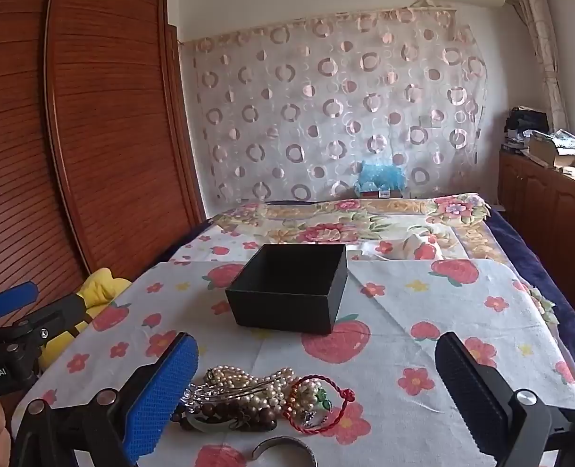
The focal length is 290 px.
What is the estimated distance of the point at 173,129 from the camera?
133.5cm

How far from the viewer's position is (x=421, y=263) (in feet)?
1.393

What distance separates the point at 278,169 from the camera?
7.471 ft

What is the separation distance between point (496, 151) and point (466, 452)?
91.06 inches

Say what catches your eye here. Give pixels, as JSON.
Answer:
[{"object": "red cord bracelet", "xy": [321, 404]}, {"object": "open black box", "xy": [289, 288]}]

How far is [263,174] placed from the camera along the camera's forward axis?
232.3 centimetres

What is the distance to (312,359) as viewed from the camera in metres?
0.291

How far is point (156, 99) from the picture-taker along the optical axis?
119.5 centimetres

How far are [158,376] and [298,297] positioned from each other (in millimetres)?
241

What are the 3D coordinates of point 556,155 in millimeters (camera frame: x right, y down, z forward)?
(1443, -475, 1034)

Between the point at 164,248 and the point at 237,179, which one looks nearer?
the point at 164,248

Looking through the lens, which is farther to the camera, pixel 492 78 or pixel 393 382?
pixel 492 78

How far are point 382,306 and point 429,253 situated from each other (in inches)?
20.39

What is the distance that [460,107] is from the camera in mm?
1700

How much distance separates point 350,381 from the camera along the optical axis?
0.253 meters

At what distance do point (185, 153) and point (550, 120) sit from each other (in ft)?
7.690

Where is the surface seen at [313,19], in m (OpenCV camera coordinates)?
(0.147, -1.608, 1.738)

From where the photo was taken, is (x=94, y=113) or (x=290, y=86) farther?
(x=290, y=86)
